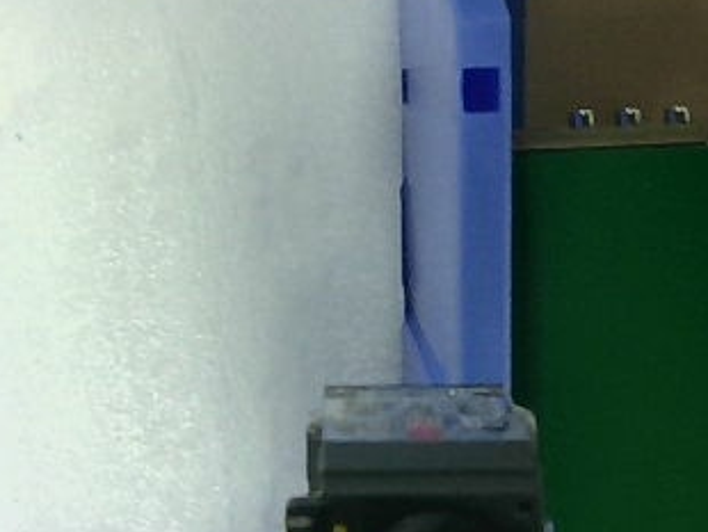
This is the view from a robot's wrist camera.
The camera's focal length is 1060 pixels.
Prompt: Work out how far the spot at pixel (99,496) is from the camera's viewpoint. Report lengths in centimetres. Number only.
Response: 34.3

Prompt: What's the depth of the spot at pixel (192,441) in this frame (centimetres)? Number only.
Response: 34.0

Prompt: So how far away from us is the spot at pixel (238,37) in this picture (centimetres)? Number only.
Response: 32.0

Prompt: How far back from the lens is the spot at pixel (87,336) (centimetres)? Number only.
Response: 33.7

Prompt: Find the real distance, not the image one, between the spot at pixel (87,336) and the spot at pixel (617,23). Report lengths in centimetres. Number only.
Response: 20.6

Prompt: Work out how far the spot at pixel (55,402) is from the camera's viewpoint. Report lengths in centimetres. Number only.
Response: 34.0

Prompt: Depth estimate for the spot at pixel (617,23), please. Report lengths in centimetres. Number only.
Response: 36.1

Prompt: what depth is the spot at pixel (10,215) at
Report lengths in centimetres. Number only.
Response: 33.0

